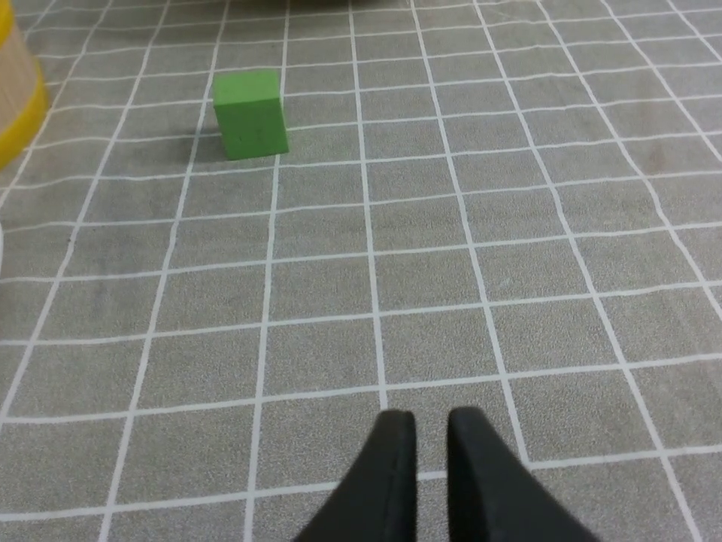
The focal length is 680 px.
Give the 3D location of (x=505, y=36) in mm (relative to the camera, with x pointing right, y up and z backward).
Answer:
(105, 170, -495)

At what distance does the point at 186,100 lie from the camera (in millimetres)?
448

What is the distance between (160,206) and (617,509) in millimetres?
262

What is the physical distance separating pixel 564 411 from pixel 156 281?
190mm

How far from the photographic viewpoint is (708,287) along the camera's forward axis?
0.966ft

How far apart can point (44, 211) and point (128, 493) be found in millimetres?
183

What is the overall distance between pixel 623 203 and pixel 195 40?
0.335 metres

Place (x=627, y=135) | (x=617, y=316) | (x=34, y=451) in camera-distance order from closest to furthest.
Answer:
(x=34, y=451) < (x=617, y=316) < (x=627, y=135)

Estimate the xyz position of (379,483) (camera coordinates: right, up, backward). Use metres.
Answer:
(0.002, -0.027, -0.088)

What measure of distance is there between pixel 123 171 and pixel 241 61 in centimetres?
14.1

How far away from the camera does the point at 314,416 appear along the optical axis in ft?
0.850

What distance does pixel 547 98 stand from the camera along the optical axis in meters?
0.426

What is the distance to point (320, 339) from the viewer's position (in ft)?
0.946

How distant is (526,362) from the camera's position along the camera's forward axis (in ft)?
0.889

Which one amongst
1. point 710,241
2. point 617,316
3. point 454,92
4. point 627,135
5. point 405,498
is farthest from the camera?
point 454,92

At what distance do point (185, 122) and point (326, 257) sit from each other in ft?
0.525

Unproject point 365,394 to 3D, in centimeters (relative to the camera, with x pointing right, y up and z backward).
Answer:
(0.2, -4.8, -26.5)

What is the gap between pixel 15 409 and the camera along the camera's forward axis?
0.271m

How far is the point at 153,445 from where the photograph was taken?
0.255m

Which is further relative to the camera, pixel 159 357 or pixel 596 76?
pixel 596 76

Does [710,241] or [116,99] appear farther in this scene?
[116,99]

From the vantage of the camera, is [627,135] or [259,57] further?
[259,57]

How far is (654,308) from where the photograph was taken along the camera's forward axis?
0.288m
